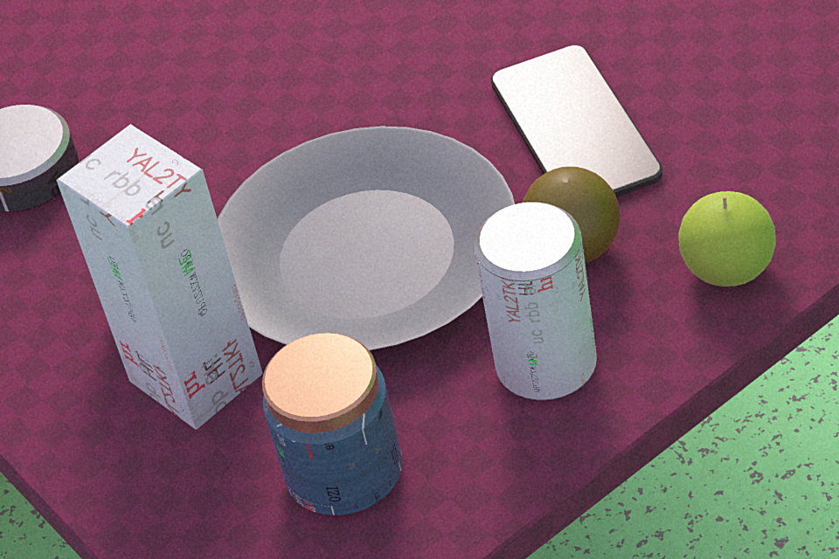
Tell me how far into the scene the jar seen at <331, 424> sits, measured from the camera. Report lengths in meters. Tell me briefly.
Roughly 1.33 m.
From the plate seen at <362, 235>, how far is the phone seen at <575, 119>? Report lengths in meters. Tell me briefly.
About 0.18 m apart.
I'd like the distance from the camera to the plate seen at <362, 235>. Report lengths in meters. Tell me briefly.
Somewhere near 1.55 m.
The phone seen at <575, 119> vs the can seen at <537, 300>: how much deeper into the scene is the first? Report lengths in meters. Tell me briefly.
The phone seen at <575, 119> is farther by 0.24 m.
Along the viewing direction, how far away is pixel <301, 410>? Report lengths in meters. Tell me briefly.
Depth: 1.33 m.
